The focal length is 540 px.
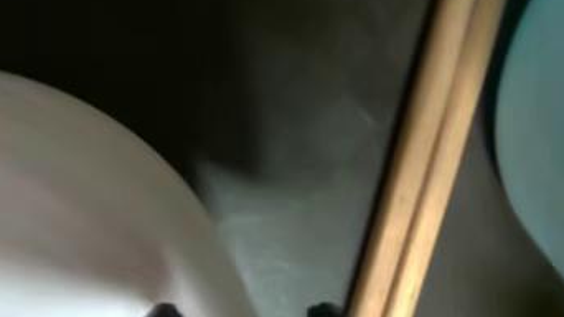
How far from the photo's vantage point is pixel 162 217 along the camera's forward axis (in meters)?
0.104

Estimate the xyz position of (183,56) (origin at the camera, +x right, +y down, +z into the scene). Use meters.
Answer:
(-0.020, -0.020, 0.105)

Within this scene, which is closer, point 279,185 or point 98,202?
point 98,202

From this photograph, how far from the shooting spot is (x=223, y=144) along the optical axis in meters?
0.114

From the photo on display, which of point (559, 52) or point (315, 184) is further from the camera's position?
point (315, 184)

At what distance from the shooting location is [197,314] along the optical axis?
0.106 metres

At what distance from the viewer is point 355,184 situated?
0.412ft

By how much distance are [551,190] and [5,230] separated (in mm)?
101

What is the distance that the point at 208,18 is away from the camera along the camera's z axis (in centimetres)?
10.4

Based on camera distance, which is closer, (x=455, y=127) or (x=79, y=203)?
(x=79, y=203)

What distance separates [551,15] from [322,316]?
0.075m

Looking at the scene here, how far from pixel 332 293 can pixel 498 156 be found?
0.168ft

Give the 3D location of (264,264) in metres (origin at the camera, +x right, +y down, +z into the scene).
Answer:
(-0.004, 0.025, 0.126)

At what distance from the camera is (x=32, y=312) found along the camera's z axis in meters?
0.102

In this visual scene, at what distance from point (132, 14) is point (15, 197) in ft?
0.132

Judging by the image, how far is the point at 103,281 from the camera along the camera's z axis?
101 mm

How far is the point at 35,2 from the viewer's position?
94mm

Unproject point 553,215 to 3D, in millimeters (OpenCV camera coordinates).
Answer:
(50, 11, 104)

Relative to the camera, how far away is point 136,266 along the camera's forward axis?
10.2cm
